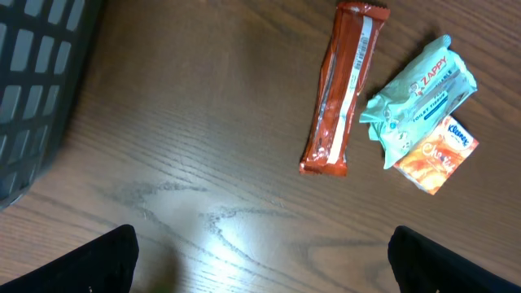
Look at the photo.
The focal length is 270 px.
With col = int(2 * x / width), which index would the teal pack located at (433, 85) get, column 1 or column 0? column 1
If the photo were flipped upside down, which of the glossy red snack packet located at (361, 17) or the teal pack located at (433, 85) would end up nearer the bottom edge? the glossy red snack packet
